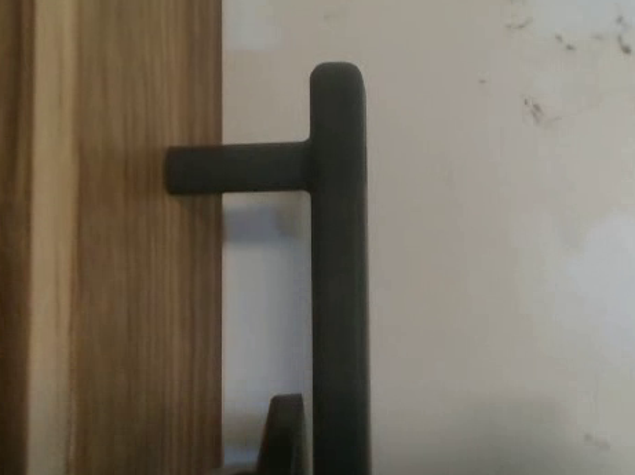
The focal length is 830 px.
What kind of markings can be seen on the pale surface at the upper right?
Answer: small dark smudges
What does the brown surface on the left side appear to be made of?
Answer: wood
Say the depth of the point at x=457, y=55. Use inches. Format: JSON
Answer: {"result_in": 11.4}
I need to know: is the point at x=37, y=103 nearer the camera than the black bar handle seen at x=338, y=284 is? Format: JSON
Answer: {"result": true}
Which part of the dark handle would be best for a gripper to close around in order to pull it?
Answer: the long upright bar
